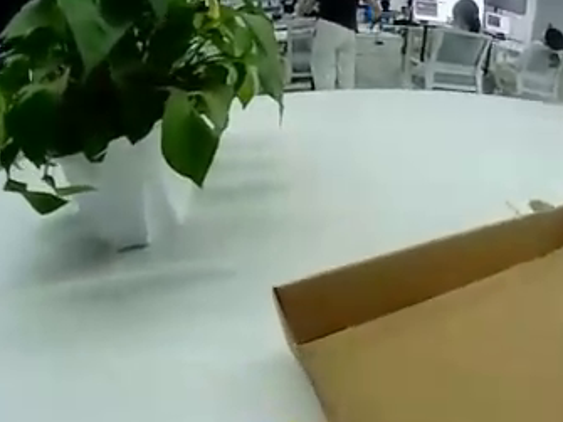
**Question:** What is the direct line distance between the spot at pixel (506, 36) and the potted green plant at pixel (103, 84)? Reply in plain English.
**Answer:** The distance from the spot at pixel (506, 36) to the potted green plant at pixel (103, 84) is 3646 mm.

**Question:** Please compute the straight-line distance between the spot at pixel (133, 241) and the spot at pixel (167, 274). Reply in plain English.
**Answer:** The vector from the spot at pixel (133, 241) to the spot at pixel (167, 274) has a length of 75 mm.

**Question:** What's the camera depth reading for the spot at pixel (133, 241)? Reply in plain English.
**Answer:** Measured from the camera, the spot at pixel (133, 241) is 367 mm away.

**Question:** How far apart are the spot at pixel (320, 370) and the spot at pixel (234, 4) in real space, point to point? Reply in plain English.
**Answer:** Going straight from the spot at pixel (320, 370) to the spot at pixel (234, 4) covers 362 mm.

**Question:** Find the distance between the potted green plant at pixel (103, 84) and the camera. Reply in plain English.
**Answer:** The potted green plant at pixel (103, 84) sits 234 mm from the camera.

**Question:** What is the distance between the camera and the spot at pixel (513, 325)? Reply in plain English.
**Answer:** The range from the camera to the spot at pixel (513, 325) is 159 mm.

**Question:** Give me the range from the camera to the spot at pixel (167, 274). Reply in plain English.
**Answer:** The depth of the spot at pixel (167, 274) is 325 mm.

**Question:** What depth does the camera see the spot at pixel (234, 4) at? Reply in plain English.
**Answer:** From where the picture was taken, the spot at pixel (234, 4) is about 340 mm away.

